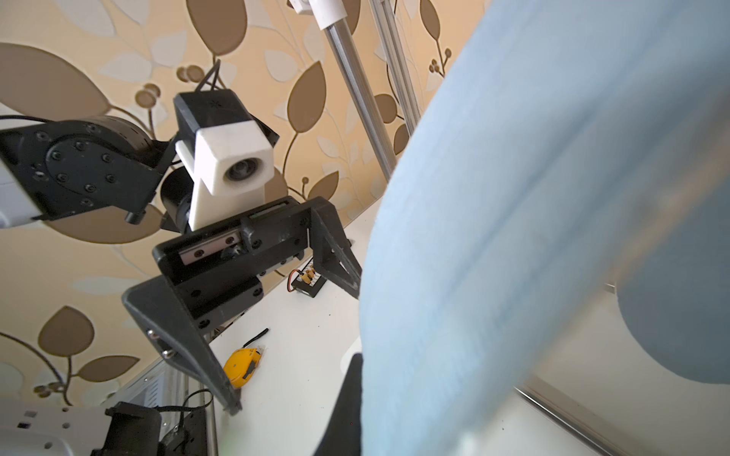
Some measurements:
Tell me how far into the scene point [259, 81] sits, measured from the camera.
Point [259, 81] appears at a camera distance of 0.531 m.
How big is the depth gap between point [102, 393] and point [146, 419]?
The difference in camera distance, point [102, 393] minus point [146, 419], is 0.222 m.
What is the true 3D distance from point [138, 370] to point [99, 298]?
The distance of point [138, 370] from point [99, 298] is about 0.186 m.
Order point [248, 422] and point [239, 55] by distance to the camera: which is closest?
Weighing point [248, 422] against point [239, 55] for camera distance, the nearer is point [248, 422].
how far is it point [259, 81] to point [239, 55]
The actual distance between point [259, 81] and point [239, 55] is close to 0.051 m.
